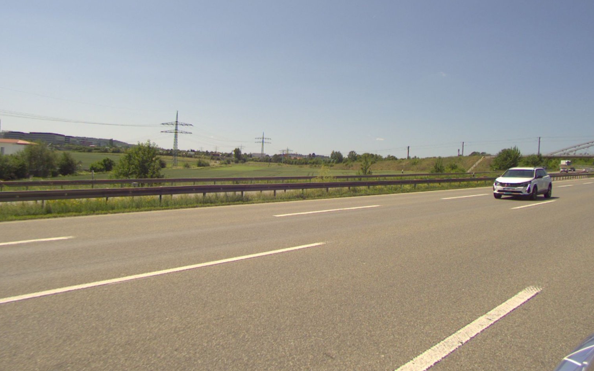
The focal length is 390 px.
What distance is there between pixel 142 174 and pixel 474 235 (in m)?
28.8

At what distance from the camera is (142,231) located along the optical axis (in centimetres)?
880

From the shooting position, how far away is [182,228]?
942 cm

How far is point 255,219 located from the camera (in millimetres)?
11253

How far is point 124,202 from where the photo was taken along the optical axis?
13.6 metres

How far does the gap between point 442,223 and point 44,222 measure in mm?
10741

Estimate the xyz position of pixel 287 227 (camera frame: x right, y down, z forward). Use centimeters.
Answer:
(-24, 101, 983)

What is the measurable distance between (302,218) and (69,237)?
623 cm

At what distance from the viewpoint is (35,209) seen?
11466 millimetres

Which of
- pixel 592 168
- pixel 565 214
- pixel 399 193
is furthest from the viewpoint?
pixel 592 168

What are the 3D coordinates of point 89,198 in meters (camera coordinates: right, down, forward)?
(-6.97, 0.44, 12.60)

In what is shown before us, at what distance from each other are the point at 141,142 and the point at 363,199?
2307 cm

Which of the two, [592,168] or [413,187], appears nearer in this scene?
[413,187]

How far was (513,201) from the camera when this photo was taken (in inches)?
738

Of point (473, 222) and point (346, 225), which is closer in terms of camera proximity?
point (346, 225)

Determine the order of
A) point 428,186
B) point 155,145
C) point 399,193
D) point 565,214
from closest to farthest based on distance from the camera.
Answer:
point 565,214 → point 399,193 → point 428,186 → point 155,145

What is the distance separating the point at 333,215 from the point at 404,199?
8.07 metres

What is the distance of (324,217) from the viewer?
11904 millimetres

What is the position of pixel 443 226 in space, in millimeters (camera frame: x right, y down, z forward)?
(3719, 1002, 10420)

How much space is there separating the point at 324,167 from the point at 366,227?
13759 millimetres

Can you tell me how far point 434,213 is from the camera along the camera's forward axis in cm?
1357

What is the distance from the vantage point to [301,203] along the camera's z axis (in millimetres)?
16423
